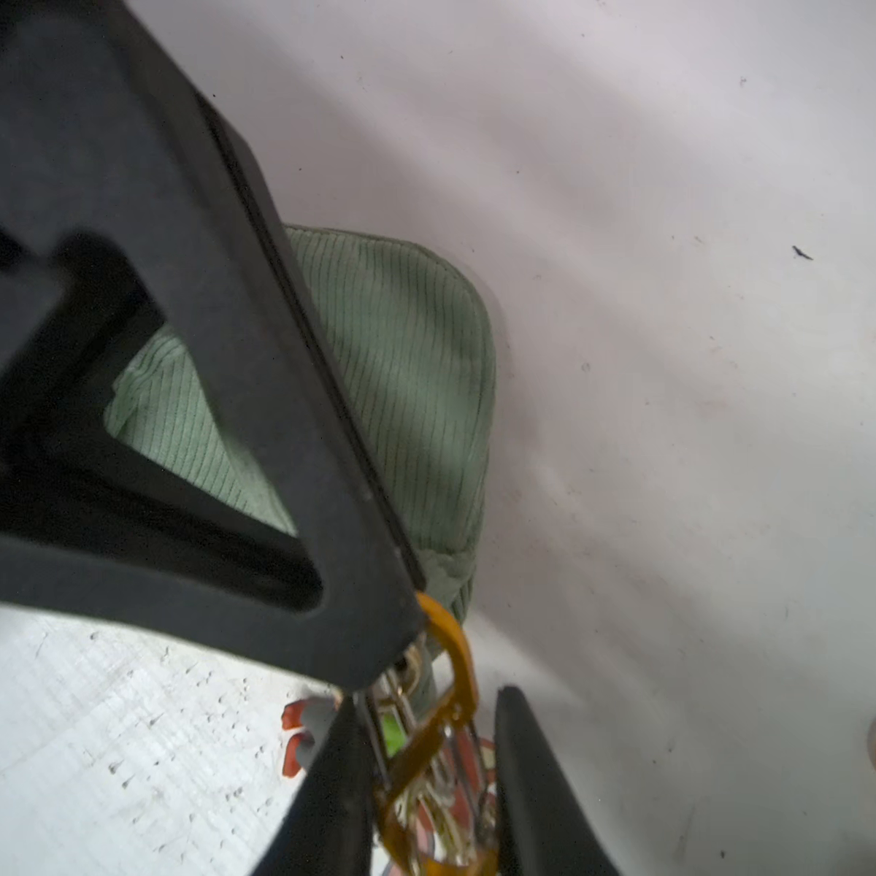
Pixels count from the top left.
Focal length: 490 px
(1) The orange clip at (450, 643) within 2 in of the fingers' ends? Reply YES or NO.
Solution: YES
